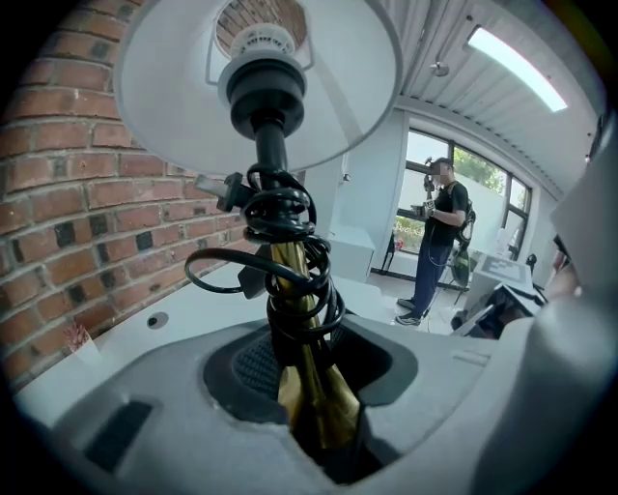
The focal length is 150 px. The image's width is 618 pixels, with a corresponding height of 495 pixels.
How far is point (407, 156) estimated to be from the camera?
1881 millimetres

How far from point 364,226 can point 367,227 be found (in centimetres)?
4.8

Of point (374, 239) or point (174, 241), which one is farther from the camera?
point (374, 239)

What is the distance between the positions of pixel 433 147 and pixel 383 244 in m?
1.89

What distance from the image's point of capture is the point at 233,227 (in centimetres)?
54.7

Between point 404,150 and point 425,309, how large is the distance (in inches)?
86.54

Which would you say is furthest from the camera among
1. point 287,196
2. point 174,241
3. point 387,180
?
point 387,180

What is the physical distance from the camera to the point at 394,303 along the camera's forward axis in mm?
1638

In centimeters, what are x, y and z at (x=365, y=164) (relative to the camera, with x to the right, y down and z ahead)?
(82.9, -121.8, 195.2)

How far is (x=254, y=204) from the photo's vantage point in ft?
0.25

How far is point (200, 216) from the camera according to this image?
15.33 inches

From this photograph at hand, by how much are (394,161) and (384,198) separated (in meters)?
0.59

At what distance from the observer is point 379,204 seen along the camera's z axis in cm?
206.2

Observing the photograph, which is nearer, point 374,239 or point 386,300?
point 386,300

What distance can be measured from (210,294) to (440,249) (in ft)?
5.28

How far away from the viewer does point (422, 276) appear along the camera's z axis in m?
1.20

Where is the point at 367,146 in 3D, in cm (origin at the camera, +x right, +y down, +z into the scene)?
(86.0, -149.8, 186.9)

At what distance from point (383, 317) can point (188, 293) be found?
1.929 ft

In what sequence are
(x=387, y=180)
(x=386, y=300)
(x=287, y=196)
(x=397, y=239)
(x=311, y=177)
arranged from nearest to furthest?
(x=287, y=196) → (x=311, y=177) → (x=386, y=300) → (x=387, y=180) → (x=397, y=239)

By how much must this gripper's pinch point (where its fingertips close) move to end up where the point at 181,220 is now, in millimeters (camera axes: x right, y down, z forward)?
(-369, -123, 217)

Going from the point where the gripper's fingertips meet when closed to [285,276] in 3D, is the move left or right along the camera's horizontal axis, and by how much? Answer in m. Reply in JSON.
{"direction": "left", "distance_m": 0.022}

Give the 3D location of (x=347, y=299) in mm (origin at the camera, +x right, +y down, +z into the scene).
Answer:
(122, 177, 459)

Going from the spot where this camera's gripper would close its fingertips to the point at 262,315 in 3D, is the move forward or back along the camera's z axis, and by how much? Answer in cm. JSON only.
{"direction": "forward", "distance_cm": 23.3}

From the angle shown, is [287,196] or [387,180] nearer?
[287,196]

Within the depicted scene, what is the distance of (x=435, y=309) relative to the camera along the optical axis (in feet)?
5.10

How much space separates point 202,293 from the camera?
36.4 centimetres

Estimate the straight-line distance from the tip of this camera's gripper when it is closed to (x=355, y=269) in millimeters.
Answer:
1050
